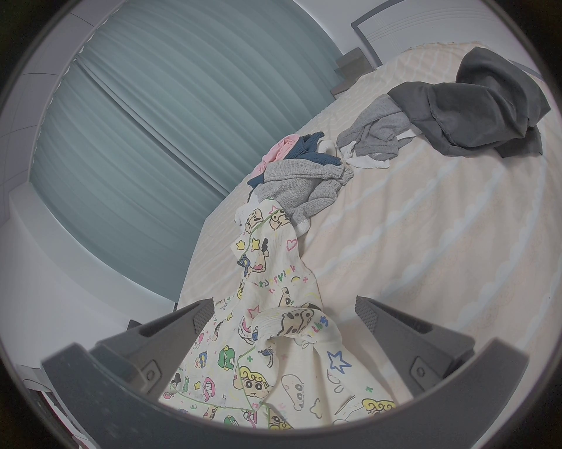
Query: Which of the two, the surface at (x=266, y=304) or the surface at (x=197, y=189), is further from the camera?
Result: the surface at (x=197, y=189)
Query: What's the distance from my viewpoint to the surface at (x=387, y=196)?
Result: 209 mm
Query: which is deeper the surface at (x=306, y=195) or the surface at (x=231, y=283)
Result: the surface at (x=231, y=283)
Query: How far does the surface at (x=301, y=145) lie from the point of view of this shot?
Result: 324 mm
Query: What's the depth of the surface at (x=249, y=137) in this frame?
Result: 1087 mm
